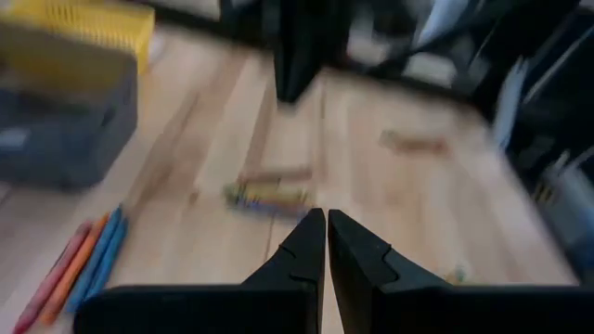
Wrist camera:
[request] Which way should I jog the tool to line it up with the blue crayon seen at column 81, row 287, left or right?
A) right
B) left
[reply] B)
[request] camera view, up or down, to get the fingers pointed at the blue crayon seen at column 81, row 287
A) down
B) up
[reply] A)
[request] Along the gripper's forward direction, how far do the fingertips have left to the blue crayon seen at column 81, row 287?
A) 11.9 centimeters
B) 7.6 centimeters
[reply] B)
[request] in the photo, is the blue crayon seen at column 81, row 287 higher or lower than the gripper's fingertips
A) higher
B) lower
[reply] B)
